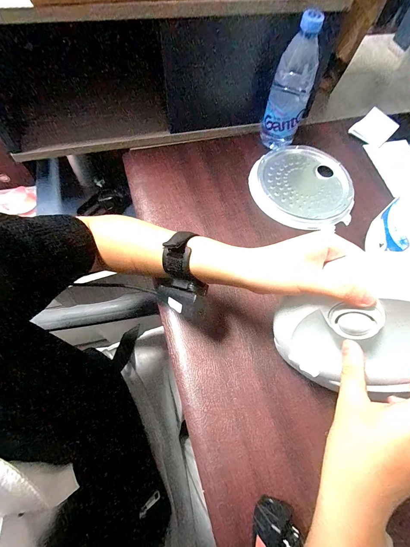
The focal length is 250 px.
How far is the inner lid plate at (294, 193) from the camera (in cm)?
48.7
